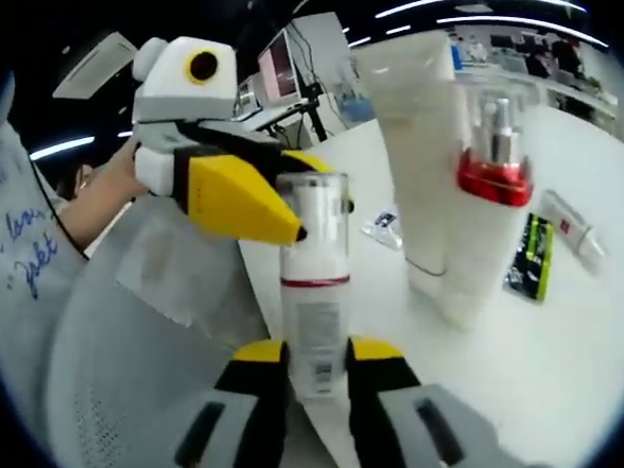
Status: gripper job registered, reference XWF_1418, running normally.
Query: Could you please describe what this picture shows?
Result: A gripper with yellow-tipped jaws holds a slim clear-capped bottle beside a white table with other bottles, tubes and sachets, in what looks like a bright office or lab.
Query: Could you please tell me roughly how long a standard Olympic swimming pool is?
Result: 50 metres
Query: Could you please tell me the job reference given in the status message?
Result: The job reference is XWF_1418.
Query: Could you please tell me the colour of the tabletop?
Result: White
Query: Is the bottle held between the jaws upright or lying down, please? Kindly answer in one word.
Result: Upright
Query: How far is the slim bottle seen at <314, 304> from me, looking through this camera?
Result: Approximately 3.4 inches.
